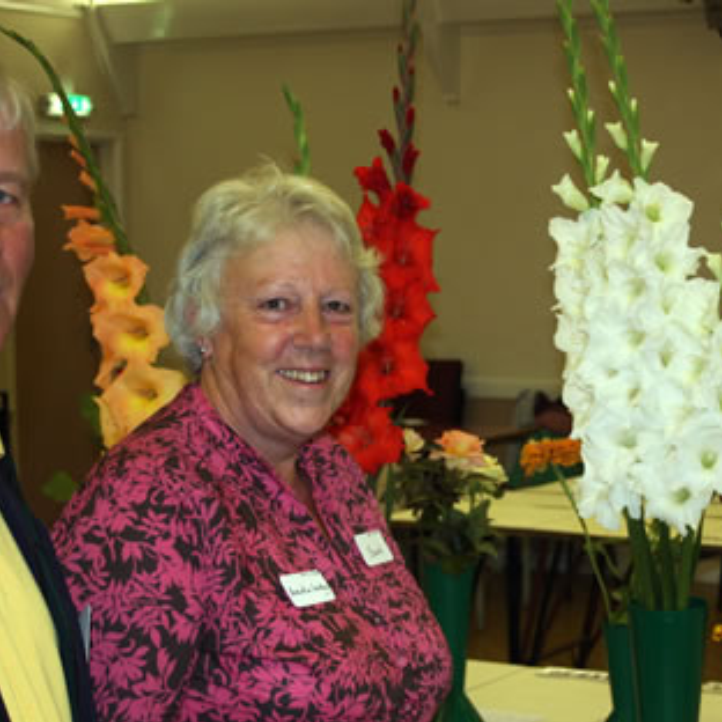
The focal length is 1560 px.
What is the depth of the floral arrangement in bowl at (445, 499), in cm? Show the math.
Opposite edges: (452, 429), (453, 569)
Real size ≈ 27.8 cm
Size in pixels = √((453 − 452)² + (569 − 429)²) = 140 px
Depth = focal length × real size ÷ size in pixels = 1560 × 27.8 ÷ 140 = 309.8 cm
